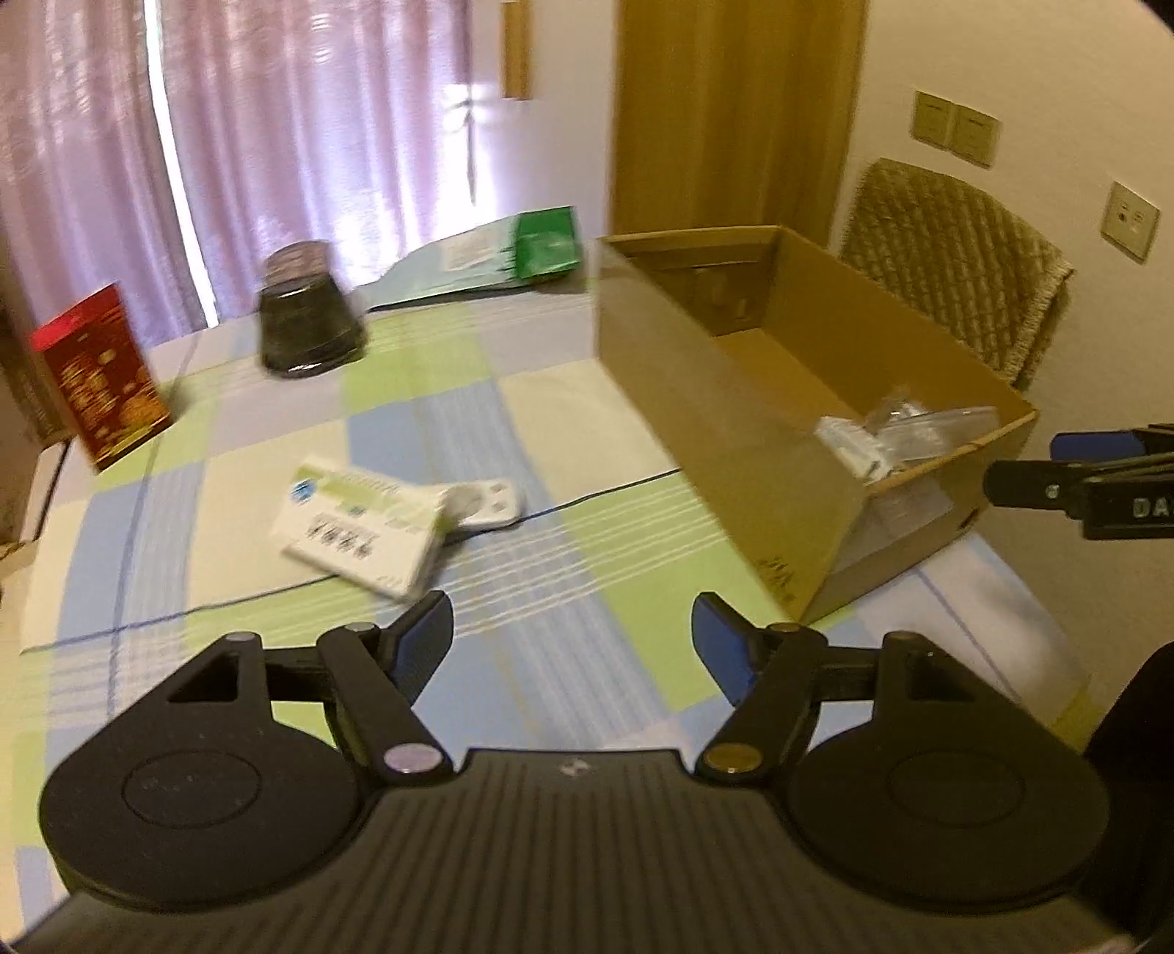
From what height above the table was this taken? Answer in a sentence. The lens's height over the table is 0.298 m.
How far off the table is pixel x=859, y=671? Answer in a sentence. Measured up from the table, pixel x=859, y=671 is at 0.215 m.
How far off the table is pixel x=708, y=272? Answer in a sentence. Measured up from the table, pixel x=708, y=272 is at 0.083 m.
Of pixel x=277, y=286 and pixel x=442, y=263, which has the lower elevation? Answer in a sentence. Of pixel x=277, y=286 and pixel x=442, y=263, pixel x=442, y=263 is lower.
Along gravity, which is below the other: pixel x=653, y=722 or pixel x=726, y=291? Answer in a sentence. Of pixel x=653, y=722 and pixel x=726, y=291, pixel x=653, y=722 is lower.
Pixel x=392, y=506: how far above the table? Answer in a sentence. Measured up from the table, pixel x=392, y=506 is at 0.039 m.
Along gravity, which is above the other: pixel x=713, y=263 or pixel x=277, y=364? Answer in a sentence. Of pixel x=713, y=263 and pixel x=277, y=364, pixel x=713, y=263 is higher.
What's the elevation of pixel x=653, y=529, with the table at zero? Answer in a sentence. Pixel x=653, y=529 is 0.000 m above the table.
